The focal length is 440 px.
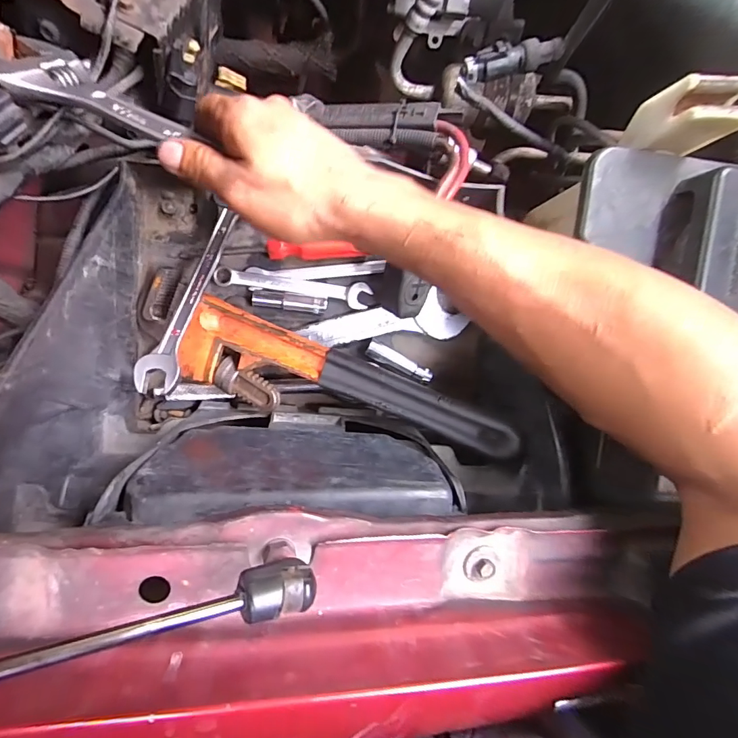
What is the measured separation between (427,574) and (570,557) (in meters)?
0.077

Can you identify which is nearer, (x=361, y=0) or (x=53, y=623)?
(x=53, y=623)

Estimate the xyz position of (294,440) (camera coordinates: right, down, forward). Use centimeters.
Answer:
(-5.1, 4.9, 29.5)

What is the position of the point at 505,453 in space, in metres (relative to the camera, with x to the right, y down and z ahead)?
(0.091, 0.057, 0.300)

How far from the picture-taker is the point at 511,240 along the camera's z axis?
0.223m

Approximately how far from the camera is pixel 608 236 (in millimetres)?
304

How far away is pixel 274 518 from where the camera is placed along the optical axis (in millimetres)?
186

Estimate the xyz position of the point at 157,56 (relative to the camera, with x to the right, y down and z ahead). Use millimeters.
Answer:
(-144, -211, 294)

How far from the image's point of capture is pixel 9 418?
8.54 inches

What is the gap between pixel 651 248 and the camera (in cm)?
30.8

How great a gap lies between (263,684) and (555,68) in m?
0.493

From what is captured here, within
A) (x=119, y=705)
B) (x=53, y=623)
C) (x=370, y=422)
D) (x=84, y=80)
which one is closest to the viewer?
(x=119, y=705)

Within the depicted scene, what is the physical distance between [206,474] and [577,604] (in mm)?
201

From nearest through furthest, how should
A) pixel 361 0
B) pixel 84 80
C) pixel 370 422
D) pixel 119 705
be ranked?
pixel 119 705 < pixel 84 80 < pixel 370 422 < pixel 361 0

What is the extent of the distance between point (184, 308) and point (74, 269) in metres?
0.077

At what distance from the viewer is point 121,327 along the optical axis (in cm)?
34.4

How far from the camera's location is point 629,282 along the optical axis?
0.666 feet

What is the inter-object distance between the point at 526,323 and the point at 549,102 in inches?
14.67

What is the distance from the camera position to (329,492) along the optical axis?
0.760ft

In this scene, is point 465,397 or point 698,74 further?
point 465,397

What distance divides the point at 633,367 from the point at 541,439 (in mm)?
93

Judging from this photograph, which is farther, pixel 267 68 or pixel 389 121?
pixel 267 68

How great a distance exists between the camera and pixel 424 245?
8.96 inches
